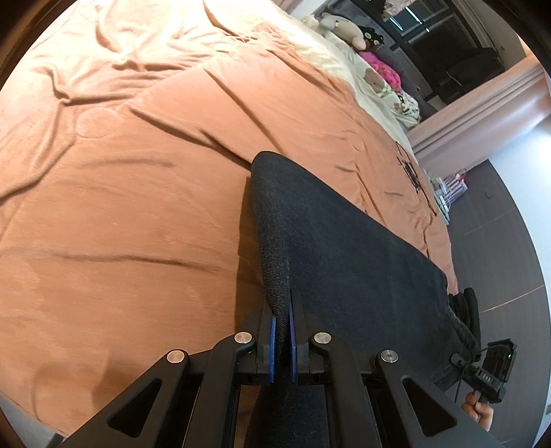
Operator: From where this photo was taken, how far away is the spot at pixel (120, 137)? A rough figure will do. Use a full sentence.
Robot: From where the picture was taken, the spot at pixel (120, 137) is about 15 centimetres away.
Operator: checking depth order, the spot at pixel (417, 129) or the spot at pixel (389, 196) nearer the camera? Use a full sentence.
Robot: In the comparison between the spot at pixel (417, 129) and the spot at pixel (389, 196), the closer to the camera is the spot at pixel (389, 196).
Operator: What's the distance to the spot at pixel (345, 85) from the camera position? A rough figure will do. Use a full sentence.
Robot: The spot at pixel (345, 85) has a depth from the camera of 64 centimetres.
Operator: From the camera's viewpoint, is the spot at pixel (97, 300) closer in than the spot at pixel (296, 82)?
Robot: yes
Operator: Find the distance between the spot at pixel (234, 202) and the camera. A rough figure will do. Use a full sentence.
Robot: The scene depth at the spot at pixel (234, 202) is 20 centimetres.
